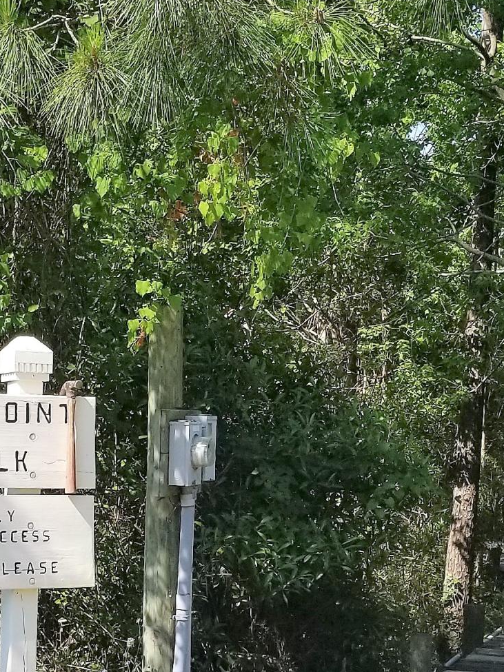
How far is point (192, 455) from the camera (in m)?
4.55
